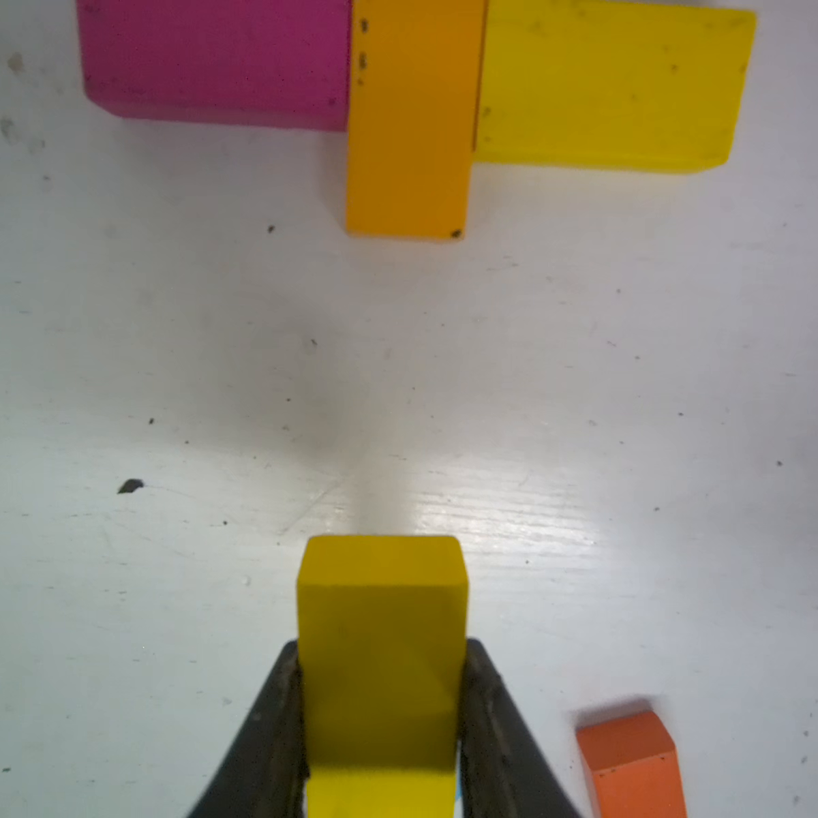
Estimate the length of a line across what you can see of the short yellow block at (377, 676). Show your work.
Actual size: about 2.8 cm
Edge pixels: (302, 676), (461, 676)
Apparent size = 461 - 302 = 159 px
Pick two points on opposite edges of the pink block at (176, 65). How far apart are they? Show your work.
Actual size: about 5.9 cm
Edge pixels: (83, 65), (347, 65)
Apparent size = 347 - 83 = 264 px
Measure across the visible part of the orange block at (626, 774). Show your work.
Actual size: about 3.0 cm
Edge pixels: (589, 783), (677, 762)
Apparent size = sqrt((677 - 589)^2 + (783 - 762)^2) = 90 px
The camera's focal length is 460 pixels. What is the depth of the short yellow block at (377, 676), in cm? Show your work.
Distance = focal length * actual size / apparent size = 460 * 2.8 / 159 = 8.1 cm
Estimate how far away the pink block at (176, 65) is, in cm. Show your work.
Distance = focal length * actual size / apparent size = 460 * 5.9 / 264 = 10.3 cm
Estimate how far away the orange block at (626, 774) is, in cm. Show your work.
Distance = focal length * actual size / apparent size = 460 * 3.0 / 90 = 15.3 cm
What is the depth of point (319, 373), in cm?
13.5
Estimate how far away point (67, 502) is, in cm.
14.5
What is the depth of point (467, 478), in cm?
14.2
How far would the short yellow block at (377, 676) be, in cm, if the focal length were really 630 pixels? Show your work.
Distance = focal length * actual size / apparent size = 630 * 2.8 / 159 = 11.1 cm
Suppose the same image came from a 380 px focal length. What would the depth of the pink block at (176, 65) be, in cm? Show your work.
Distance = focal length * actual size / apparent size = 380 * 5.9 / 264 = 8.5 cm
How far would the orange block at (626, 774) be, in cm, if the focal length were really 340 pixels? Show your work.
Distance = focal length * actual size / apparent size = 340 * 3.0 / 90 = 11.3 cm
